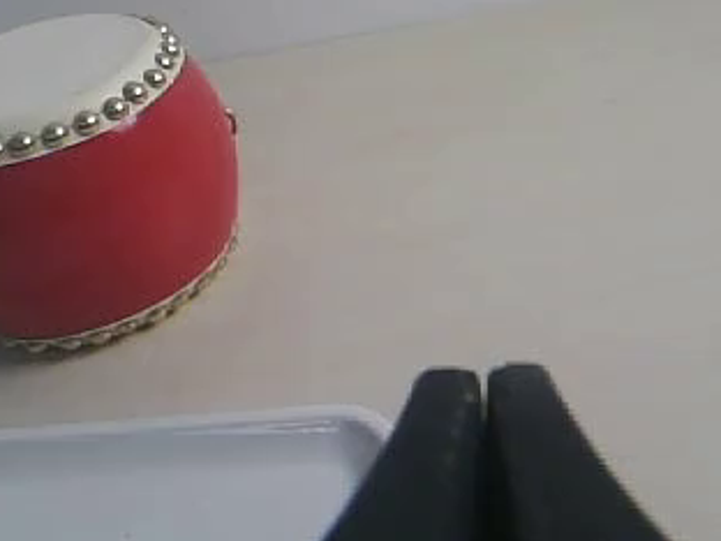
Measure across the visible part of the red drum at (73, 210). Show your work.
Physical size ≈ 14.0 cm
Edges: (27, 26), (106, 340)
Size in pixels = √((106 - 27)² + (340 - 26)²) = 324 px
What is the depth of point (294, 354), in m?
0.44
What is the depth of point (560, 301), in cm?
43.9
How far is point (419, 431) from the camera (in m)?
0.10
